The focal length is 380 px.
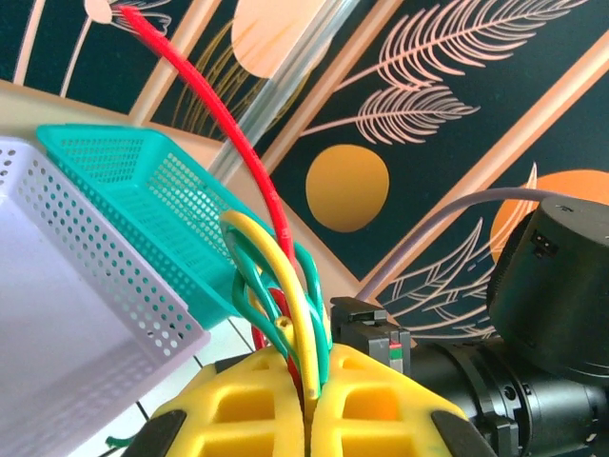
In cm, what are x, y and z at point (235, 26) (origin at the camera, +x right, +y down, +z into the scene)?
(-11.5, -35.0, 63.9)

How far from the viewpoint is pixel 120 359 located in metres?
0.41

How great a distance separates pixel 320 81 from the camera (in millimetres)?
783

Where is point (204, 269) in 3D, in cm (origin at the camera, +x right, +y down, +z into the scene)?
(-16.5, 6.6, 63.2)

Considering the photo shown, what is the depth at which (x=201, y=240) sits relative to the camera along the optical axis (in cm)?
68.0

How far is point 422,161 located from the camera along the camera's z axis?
69.6 cm

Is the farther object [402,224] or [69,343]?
[402,224]

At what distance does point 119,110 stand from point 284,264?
0.64 m

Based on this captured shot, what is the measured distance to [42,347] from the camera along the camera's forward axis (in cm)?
36.6

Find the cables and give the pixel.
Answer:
(285, 286)

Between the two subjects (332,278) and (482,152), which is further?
(332,278)

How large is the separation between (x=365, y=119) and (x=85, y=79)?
0.48 m

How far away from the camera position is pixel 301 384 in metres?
0.07

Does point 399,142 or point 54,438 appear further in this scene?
point 399,142

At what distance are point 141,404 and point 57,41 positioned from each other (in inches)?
17.84

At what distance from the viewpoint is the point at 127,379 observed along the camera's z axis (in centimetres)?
39.9

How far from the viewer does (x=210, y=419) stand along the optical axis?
0.06 meters

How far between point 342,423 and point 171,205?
67.6 cm
